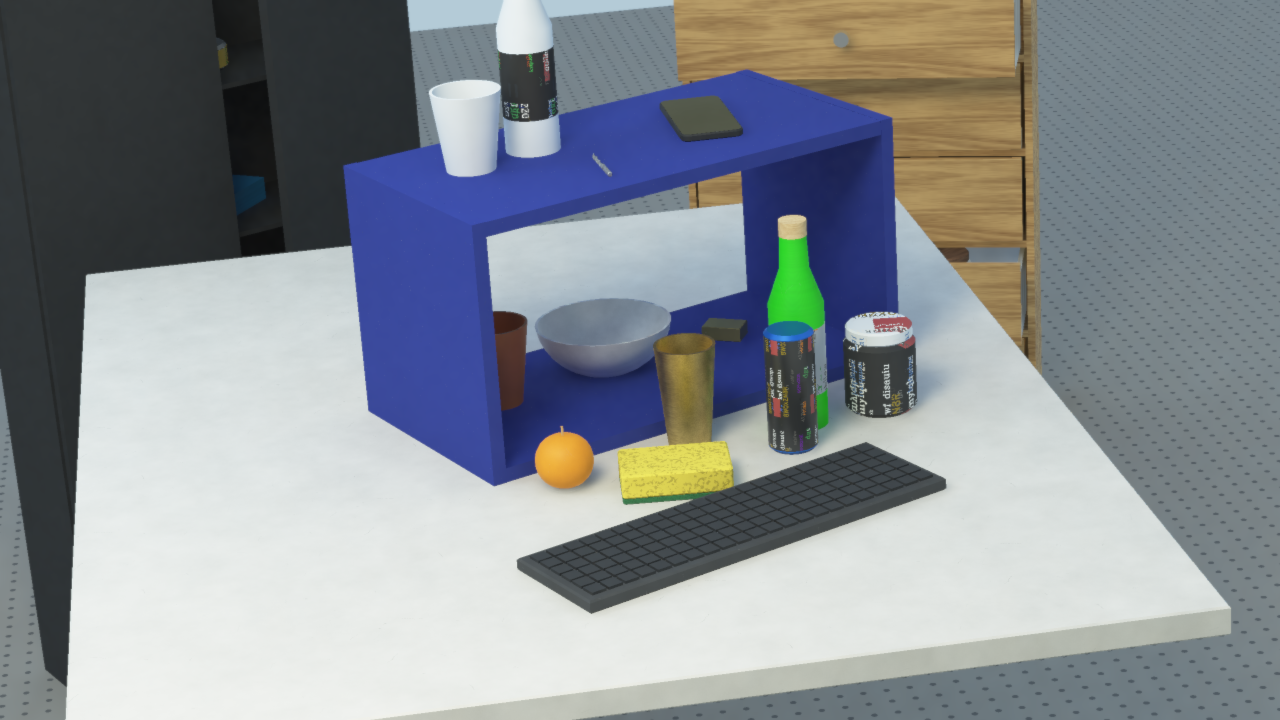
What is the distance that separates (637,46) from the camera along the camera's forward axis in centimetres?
734.1

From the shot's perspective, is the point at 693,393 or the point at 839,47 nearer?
the point at 693,393

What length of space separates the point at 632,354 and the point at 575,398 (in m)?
0.080

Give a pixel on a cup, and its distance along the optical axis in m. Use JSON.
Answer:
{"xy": [467, 125], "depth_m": 3.092}

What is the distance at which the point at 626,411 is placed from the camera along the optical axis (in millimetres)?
3196

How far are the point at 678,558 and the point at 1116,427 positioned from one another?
2.182 metres

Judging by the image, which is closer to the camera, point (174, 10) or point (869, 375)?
point (869, 375)

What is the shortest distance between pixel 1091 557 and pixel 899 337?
421mm

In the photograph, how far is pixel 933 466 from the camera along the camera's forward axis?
3045 millimetres

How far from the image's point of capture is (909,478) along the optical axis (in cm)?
297.8

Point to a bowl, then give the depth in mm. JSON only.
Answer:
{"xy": [603, 335], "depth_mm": 3372}

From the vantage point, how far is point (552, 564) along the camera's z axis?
2.837 metres

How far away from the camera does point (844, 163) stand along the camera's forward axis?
10.818 ft

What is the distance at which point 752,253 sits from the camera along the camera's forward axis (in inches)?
138.02

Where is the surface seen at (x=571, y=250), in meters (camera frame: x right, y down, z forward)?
(-0.088, -0.140, 3.763)

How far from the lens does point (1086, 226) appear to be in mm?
5843

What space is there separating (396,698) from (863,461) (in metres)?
0.630

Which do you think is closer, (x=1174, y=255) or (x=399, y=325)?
(x=399, y=325)

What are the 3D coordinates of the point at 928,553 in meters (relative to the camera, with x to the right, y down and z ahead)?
(0.280, 0.188, 2.849)
